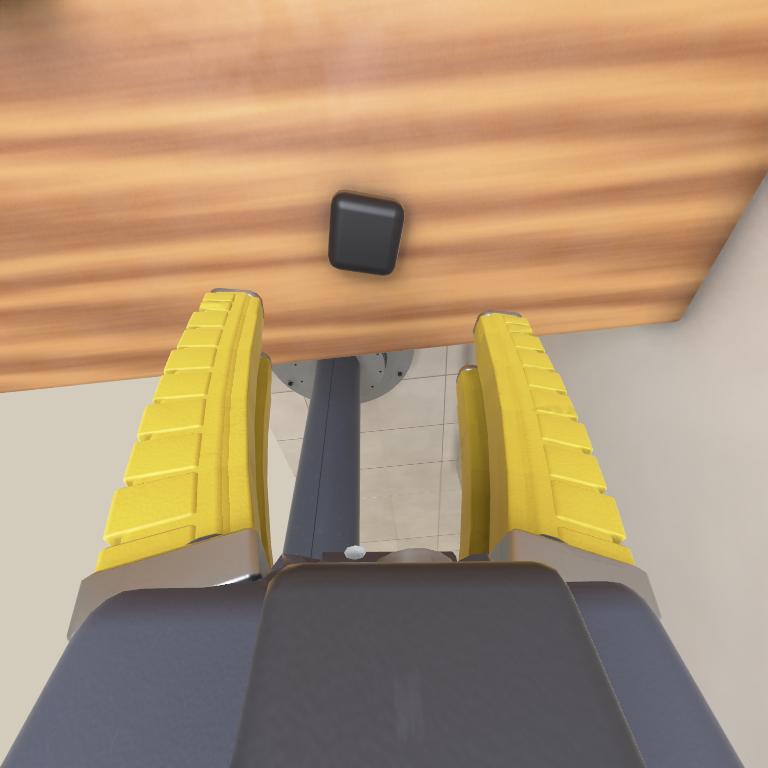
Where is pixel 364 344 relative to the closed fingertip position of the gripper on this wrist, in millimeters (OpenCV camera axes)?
(-14, -25, 188)

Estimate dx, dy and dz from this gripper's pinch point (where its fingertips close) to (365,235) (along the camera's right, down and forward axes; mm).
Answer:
(-7, -94, 91)

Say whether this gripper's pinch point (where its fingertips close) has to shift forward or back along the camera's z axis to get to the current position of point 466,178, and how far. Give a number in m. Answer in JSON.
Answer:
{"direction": "forward", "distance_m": 0.095}

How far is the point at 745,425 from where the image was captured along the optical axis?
0.282 m

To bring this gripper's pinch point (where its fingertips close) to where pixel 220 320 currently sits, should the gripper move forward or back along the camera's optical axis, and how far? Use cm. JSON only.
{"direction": "back", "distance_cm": 3.9}

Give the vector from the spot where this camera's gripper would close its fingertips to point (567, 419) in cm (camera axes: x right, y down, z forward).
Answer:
(5.8, 2.7, -5.6)

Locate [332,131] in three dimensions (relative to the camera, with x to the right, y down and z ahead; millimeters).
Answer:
(-35, -174, 219)

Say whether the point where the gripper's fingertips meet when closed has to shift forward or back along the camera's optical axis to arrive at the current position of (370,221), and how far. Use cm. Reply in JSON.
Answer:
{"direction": "forward", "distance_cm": 8.5}

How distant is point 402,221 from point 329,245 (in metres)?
0.058

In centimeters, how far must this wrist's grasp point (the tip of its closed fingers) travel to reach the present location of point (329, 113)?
17.9

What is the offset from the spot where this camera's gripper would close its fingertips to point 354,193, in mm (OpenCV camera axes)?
(-15, -119, 82)

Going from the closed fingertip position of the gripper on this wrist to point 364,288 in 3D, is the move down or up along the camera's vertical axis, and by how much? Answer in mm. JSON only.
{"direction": "up", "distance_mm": 71}

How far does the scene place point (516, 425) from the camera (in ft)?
0.286

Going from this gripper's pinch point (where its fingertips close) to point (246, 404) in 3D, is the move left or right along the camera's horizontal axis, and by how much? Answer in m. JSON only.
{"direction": "left", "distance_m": 0.029}

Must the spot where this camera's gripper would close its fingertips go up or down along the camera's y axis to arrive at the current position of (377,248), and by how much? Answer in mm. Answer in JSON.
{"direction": "up", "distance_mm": 87}

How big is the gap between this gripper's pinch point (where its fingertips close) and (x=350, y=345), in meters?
0.191

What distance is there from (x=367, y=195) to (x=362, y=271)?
0.053m

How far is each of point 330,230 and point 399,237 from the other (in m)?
0.052

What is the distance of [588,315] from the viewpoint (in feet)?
1.064

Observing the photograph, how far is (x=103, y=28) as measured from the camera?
0.183m
